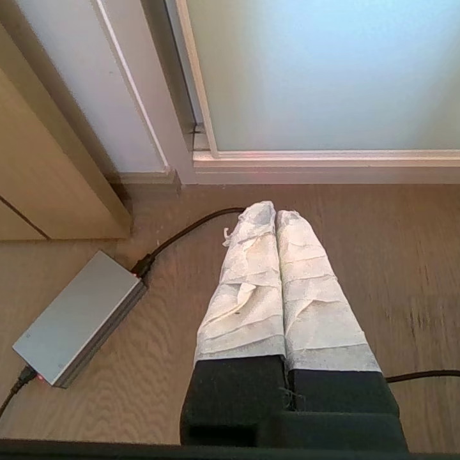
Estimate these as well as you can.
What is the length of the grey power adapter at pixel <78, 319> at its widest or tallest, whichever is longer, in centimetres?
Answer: About 20.7cm, I think.
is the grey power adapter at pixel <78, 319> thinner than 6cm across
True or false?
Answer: false
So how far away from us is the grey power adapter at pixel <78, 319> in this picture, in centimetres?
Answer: Estimated at 65.9cm.
